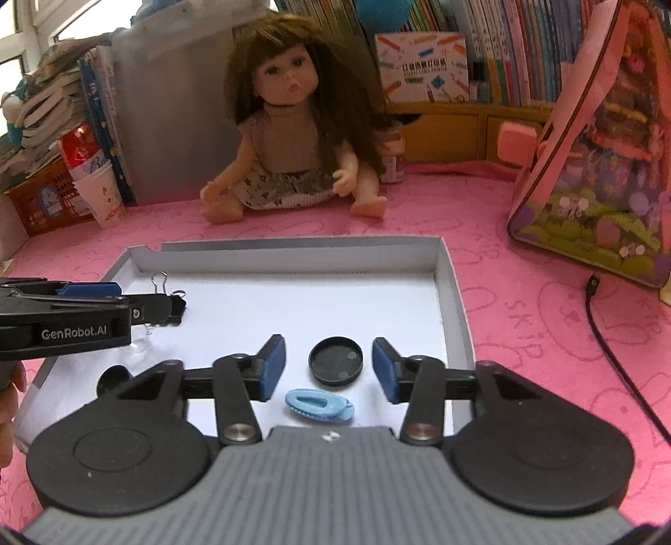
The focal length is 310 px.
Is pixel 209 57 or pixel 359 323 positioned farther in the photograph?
pixel 209 57

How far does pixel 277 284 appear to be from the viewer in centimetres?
25.4

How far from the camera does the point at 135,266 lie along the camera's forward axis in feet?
0.934

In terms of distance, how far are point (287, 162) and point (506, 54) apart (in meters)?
0.333

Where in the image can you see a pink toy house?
(596, 159)

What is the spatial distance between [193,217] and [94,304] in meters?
0.281

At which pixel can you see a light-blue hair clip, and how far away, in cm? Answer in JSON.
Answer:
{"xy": [318, 407], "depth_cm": 15.8}

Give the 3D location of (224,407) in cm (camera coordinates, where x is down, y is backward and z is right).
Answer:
(3.3, -6.6, -2.5)

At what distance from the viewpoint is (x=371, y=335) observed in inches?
8.03

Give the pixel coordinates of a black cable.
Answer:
[603, 341]

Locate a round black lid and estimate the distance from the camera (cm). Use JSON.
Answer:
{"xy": [336, 366], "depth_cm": 18.3}

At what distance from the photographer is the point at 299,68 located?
0.272 m

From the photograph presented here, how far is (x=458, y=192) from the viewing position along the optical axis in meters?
0.342

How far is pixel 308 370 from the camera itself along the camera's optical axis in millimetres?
189

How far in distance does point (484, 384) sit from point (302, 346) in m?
0.146

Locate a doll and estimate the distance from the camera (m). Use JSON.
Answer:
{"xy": [294, 138], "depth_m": 0.324}

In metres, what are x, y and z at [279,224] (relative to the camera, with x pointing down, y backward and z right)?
(-0.045, -0.330, -0.056)

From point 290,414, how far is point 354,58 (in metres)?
0.339

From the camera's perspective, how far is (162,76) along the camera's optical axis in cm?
35.6

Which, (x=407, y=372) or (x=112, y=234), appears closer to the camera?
(x=407, y=372)

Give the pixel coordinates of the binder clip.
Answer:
(174, 302)

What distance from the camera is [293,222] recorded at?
1.082ft

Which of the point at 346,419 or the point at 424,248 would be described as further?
the point at 424,248
